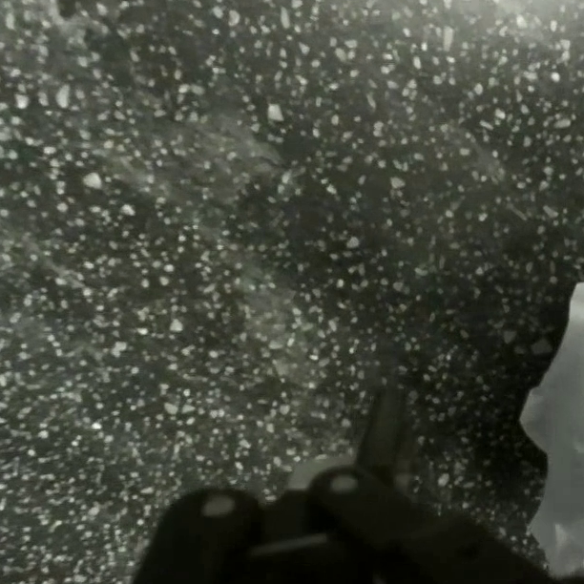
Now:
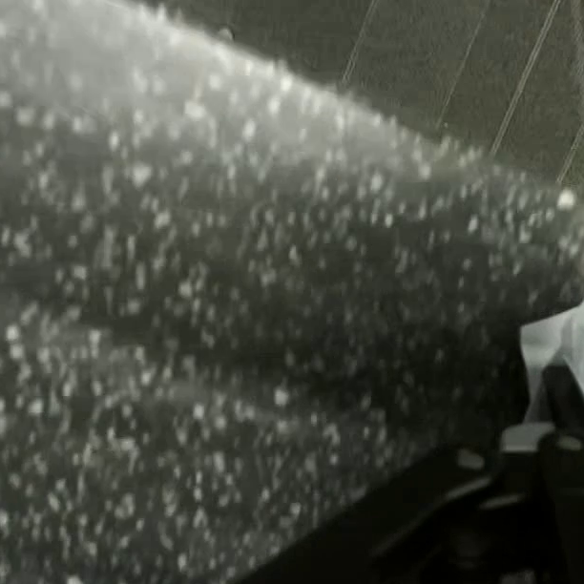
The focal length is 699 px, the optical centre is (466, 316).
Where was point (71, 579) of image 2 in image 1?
[271, 111]
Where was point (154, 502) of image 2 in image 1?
[371, 59]
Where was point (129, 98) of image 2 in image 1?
out of view
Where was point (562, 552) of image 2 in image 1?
on the gripper
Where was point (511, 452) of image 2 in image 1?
on the gripper
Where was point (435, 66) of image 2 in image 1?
out of view
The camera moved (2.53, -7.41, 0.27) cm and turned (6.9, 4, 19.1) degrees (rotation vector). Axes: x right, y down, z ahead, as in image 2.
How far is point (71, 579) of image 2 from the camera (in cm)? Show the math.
Same point in image 1: (271, 111)
Lens distortion: small
Without the rotation = (271, 111) rotated by (-6.9, -4, -19.1) degrees = (180, 277)
Disparity in y = 277 - 579 = -302 px
Pixels from centre = 277 - 316 = -39 px
Depth = (focal length × move down - pixels from centre × move ahead) / disparity = (699 × (-7.41) - (-39) × 0.27) / (-302) = (-5179.59 - (-10.53)) / (-302) = -5169.06 / (-302) = 17.1 cm
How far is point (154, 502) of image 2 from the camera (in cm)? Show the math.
Same point in image 1: (371, 59)
Lens distortion: small
Without the rotation = (371, 59) rotated by (-6.9, -4, -19.1) degrees = (261, 198)
Disparity in y = 198 - 502 = -304 px
Pixels from centre = 198 - 316 = -118 px
Depth = (focal length × move down - pixels from centre × move ahead) / disparity = (699 × (-7.41) - (-118) × 0.27) / (-304) = (-5179.59 - (-31.86)) / (-304) = -5147.73 / (-304) = 16.9 cm
